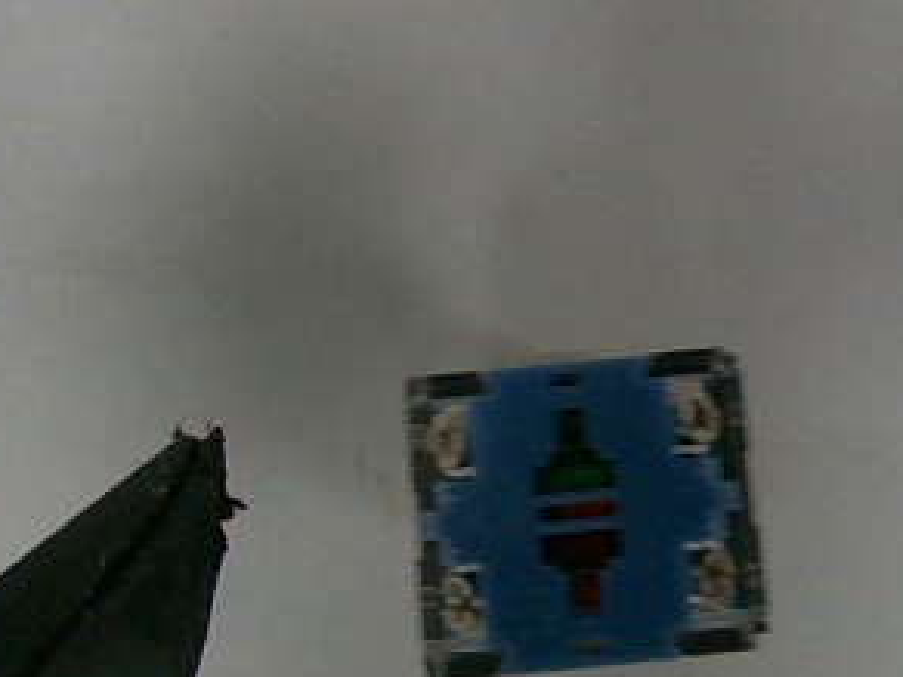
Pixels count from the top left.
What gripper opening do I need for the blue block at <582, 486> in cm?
3.4
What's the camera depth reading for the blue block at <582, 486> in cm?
12.5
